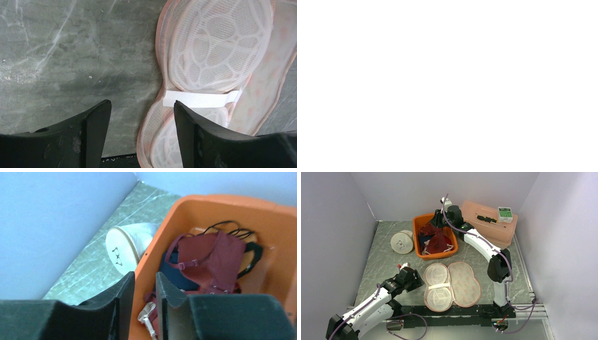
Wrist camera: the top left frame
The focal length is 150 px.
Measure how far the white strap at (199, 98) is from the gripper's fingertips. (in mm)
102 millimeters.

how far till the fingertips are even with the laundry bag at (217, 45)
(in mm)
87 millimeters.

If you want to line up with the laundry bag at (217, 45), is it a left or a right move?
Right.

